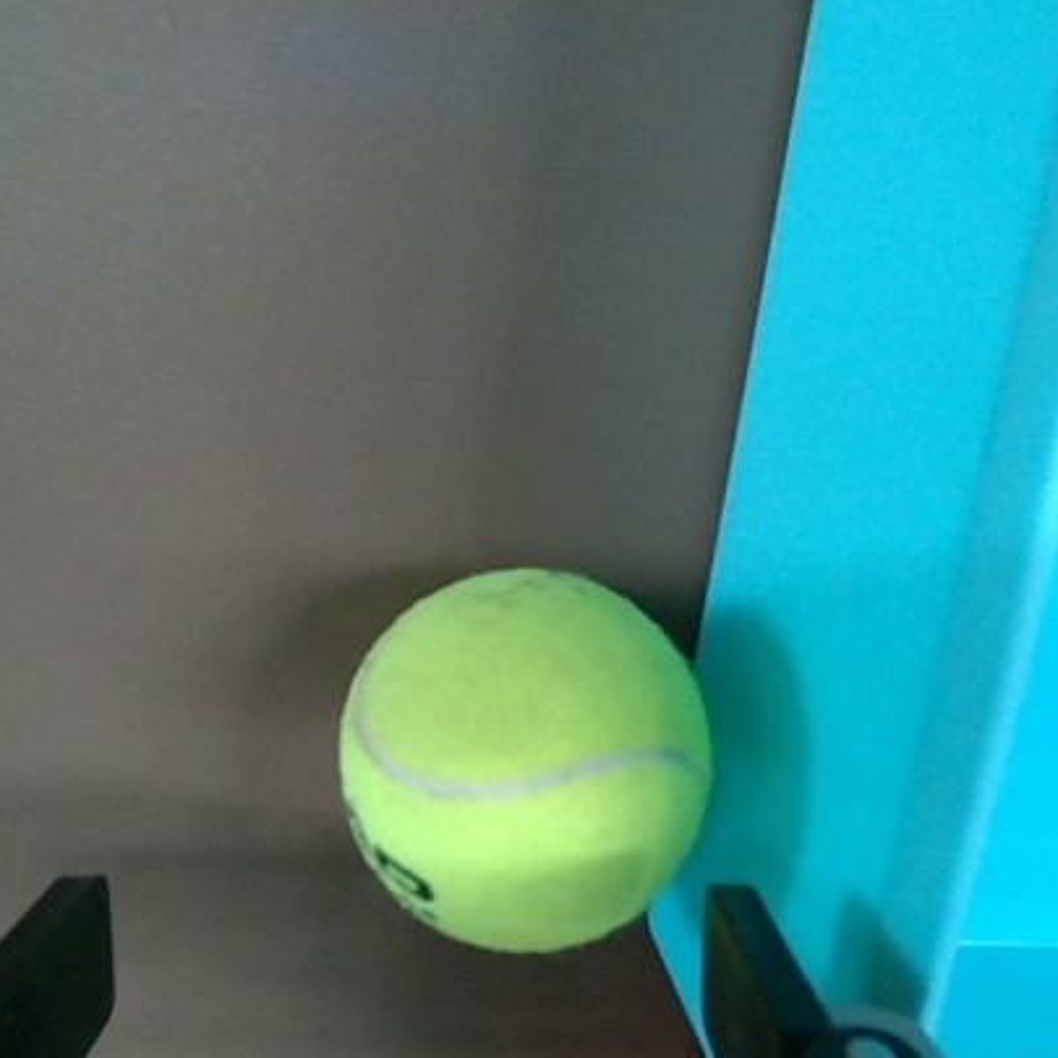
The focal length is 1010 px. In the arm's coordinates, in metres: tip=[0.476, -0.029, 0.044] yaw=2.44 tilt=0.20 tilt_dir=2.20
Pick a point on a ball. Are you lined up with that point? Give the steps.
Ball: at (529, 756)
Where the gripper would land: (414, 906)
Gap right in the picture: about 0.018 m
Gap up in the picture: about 0.027 m
Picture right, in the arm's axes = (cos(yaw), sin(yaw)) = (cos(2.44), sin(2.44)) = (-0.764, 0.645)
Picture up, in the arm's axes = (-sin(yaw), cos(yaw)) = (-0.645, -0.764)
Move = gap right * picture right + gap up * picture up = 0.018 * (-0.764, 0.645) + 0.027 * (-0.645, -0.764) = (-0.031, -0.009) m
Target = tip + move = (0.476, -0.029) + (-0.031, -0.009) = (0.445, -0.038) m
Length of the move = sqrt((-0.031)^2 + (-0.009)^2) = 0.032 m
Lined up (within 0.02 m)? 0.032 >= 0.02, so no
